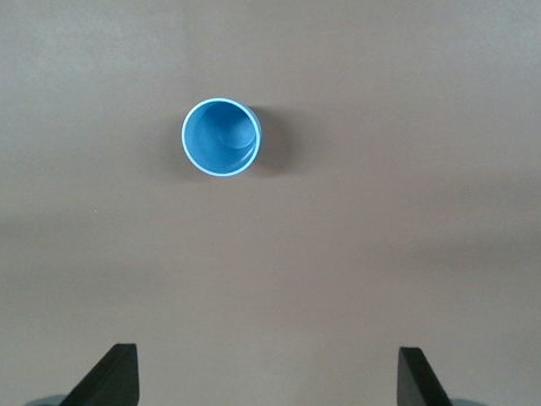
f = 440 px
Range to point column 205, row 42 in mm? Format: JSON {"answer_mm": 523}
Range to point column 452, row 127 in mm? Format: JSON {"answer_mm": 522}
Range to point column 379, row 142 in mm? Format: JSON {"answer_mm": 535}
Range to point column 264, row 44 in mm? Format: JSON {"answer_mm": 518}
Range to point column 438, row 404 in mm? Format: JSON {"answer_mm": 112}
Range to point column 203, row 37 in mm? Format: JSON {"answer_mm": 522}
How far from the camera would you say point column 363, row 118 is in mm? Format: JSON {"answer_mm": 529}
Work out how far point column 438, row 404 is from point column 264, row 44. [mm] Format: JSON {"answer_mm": 474}
